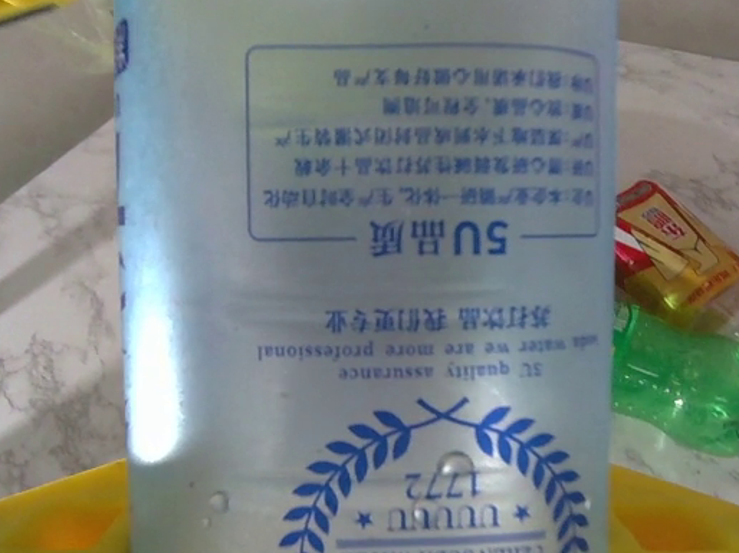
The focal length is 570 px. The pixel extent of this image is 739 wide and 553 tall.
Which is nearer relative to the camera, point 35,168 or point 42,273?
point 42,273

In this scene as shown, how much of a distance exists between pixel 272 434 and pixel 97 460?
0.398 metres

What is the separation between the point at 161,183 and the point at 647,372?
30.0 centimetres

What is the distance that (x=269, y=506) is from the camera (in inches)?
1.96

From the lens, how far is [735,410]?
28.2cm

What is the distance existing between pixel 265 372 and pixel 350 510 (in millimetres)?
14

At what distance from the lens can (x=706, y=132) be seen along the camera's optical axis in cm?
45.7

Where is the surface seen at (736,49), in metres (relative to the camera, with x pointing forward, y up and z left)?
(0.517, 0.212, -0.342)

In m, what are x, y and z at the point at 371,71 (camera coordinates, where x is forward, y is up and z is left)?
(0.048, 0.018, 0.000)

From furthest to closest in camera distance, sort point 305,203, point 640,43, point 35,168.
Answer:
point 35,168, point 640,43, point 305,203

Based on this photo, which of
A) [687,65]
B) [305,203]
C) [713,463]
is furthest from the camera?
[687,65]

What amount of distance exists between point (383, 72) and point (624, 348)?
0.293 m

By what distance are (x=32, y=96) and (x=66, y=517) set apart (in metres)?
0.713

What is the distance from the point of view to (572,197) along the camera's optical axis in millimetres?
53

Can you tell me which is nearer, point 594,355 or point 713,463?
point 594,355

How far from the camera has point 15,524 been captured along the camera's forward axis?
0.215ft

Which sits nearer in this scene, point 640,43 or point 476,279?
point 476,279

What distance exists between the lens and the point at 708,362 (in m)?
0.296

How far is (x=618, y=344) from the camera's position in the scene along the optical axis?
0.304 meters

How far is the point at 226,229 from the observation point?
0.161 feet

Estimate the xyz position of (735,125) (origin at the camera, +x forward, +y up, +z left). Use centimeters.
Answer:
(45.5, 12.3, -29.9)

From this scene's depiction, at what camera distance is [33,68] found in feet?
2.065

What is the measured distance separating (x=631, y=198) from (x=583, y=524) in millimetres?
347
